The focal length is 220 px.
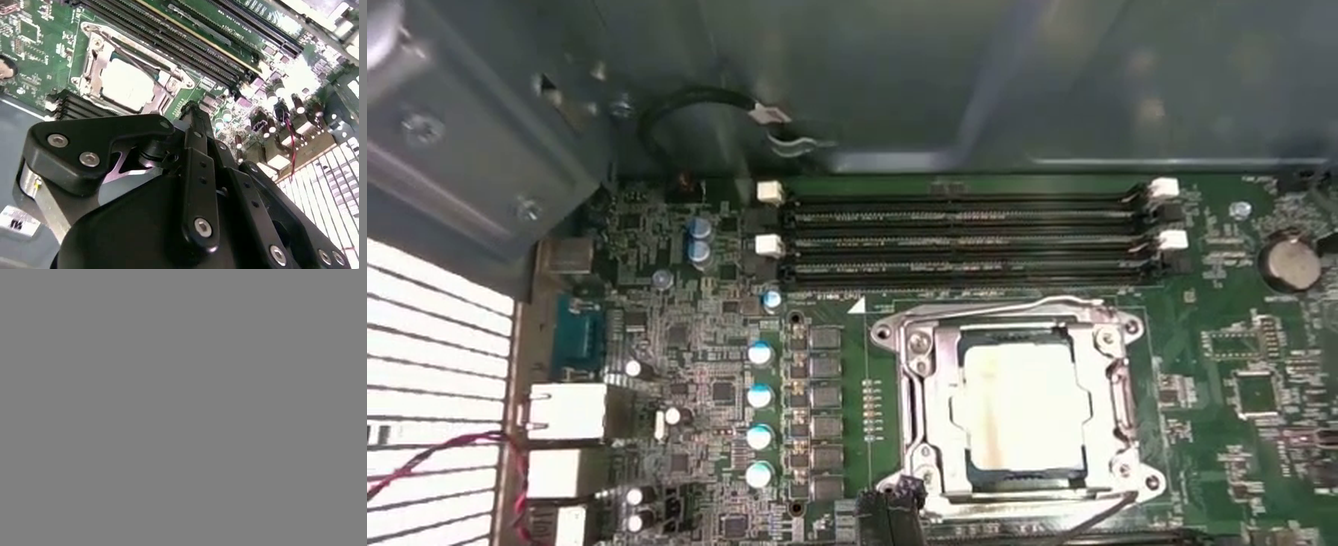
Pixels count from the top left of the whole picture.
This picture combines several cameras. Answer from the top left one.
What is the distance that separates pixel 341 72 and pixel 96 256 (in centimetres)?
20.1

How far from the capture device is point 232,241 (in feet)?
0.24

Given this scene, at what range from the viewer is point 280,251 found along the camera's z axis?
67 mm

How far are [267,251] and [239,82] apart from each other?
132 millimetres

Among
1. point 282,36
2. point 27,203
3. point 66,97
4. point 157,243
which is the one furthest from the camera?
point 66,97

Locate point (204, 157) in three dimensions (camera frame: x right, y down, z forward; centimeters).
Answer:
(1.1, 1.1, 9.8)

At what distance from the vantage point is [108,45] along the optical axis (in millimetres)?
176

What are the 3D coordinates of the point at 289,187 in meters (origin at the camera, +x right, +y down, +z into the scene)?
(0.098, 0.048, 0.195)

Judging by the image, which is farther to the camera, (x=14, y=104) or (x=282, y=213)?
(x=14, y=104)

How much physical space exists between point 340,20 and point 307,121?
0.11 meters

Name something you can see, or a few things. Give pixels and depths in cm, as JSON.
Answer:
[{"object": "cpu", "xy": [127, 85], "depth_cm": 19.7}]

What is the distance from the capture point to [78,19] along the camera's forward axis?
17.2 centimetres

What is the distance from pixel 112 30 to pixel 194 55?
67mm

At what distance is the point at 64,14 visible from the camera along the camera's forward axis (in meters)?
0.17

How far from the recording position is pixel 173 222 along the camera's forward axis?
68mm

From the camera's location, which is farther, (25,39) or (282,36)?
(25,39)

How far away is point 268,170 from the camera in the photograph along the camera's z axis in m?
0.21

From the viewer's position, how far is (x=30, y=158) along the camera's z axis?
0.07 meters
